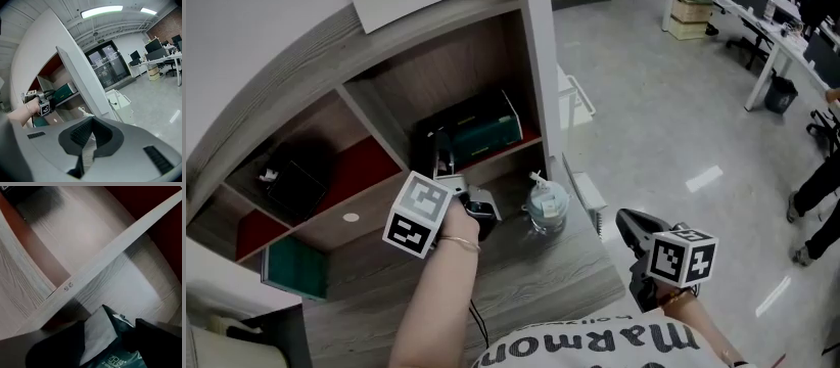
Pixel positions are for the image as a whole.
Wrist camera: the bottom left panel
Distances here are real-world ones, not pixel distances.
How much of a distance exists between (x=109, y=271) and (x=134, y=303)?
0.09 metres

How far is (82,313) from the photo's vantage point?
0.630 ft

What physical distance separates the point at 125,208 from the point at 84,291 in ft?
0.71

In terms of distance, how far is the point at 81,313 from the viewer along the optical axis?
192 millimetres

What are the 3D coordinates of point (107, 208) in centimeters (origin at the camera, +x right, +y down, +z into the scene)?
(3.4, -15.8, 19.9)

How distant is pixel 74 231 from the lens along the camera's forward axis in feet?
0.64

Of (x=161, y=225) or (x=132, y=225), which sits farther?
(x=161, y=225)

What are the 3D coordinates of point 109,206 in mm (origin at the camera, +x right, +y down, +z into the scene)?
(38, -164, 199)

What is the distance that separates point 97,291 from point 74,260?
0.08 m

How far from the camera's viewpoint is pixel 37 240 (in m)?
0.19

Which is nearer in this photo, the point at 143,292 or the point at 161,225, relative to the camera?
the point at 161,225

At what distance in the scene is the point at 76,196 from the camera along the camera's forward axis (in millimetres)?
195

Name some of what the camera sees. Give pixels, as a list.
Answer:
- pack (117, 366)

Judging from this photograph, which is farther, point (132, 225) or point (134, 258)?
point (134, 258)

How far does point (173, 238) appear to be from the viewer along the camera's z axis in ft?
0.48

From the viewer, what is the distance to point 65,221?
19.4 cm

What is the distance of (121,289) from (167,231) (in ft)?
0.50

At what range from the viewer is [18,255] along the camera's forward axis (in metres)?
0.06
